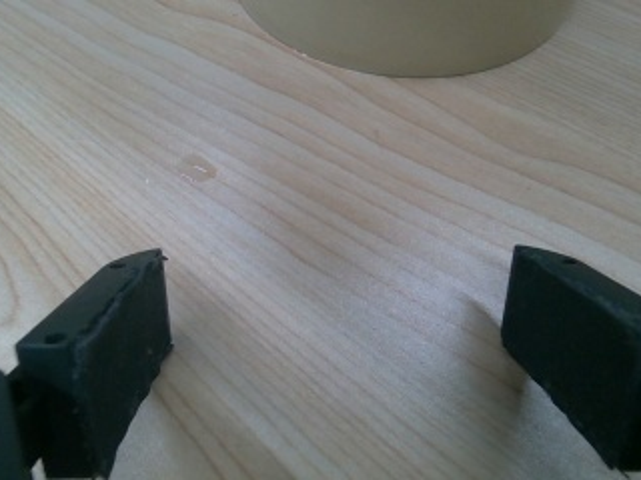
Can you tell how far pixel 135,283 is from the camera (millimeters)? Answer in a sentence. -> The depth is 72 millimeters.
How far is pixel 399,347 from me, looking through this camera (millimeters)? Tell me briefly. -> 102 millimeters from the camera.
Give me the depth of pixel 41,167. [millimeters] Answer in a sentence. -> That's 122 millimeters.
